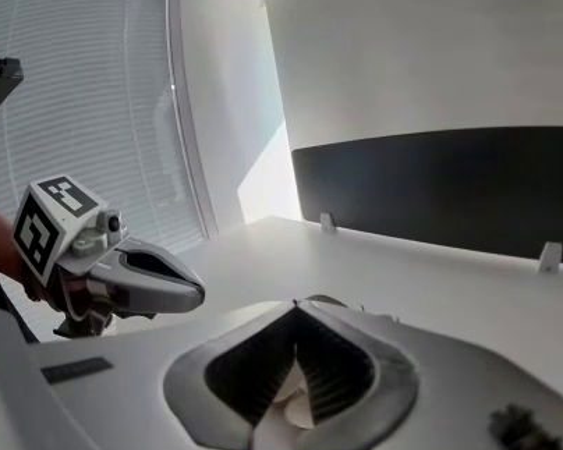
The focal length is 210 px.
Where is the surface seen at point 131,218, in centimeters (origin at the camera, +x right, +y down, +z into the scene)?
(-48.7, -1.0, 61.8)

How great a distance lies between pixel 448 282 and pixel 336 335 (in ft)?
1.170

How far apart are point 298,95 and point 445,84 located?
0.510 meters

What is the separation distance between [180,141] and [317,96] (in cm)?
50.6

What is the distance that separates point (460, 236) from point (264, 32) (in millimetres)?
1043

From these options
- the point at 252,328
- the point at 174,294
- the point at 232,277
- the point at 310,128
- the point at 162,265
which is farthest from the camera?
the point at 310,128

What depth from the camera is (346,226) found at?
56.0 cm

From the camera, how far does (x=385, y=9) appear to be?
1.195 feet

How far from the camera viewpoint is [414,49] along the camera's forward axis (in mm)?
373

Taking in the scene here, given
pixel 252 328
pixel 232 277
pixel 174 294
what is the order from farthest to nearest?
pixel 232 277
pixel 174 294
pixel 252 328

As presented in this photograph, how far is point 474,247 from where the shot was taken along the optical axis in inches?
12.75

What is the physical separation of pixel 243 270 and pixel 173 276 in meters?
0.313

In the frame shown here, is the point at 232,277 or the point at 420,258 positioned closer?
the point at 420,258

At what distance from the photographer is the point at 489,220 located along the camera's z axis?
11.22 inches

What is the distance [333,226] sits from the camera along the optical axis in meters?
0.593

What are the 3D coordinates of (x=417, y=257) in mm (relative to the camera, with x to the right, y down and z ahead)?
(285, 75, 397)

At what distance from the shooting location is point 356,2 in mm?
404

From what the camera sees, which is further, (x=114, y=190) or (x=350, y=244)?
(x=114, y=190)

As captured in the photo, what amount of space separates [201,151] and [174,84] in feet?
0.841

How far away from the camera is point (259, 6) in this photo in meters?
0.653

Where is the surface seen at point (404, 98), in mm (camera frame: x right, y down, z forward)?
(336, -340, 451)

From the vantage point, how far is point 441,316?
254mm

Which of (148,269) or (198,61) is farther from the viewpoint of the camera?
(198,61)
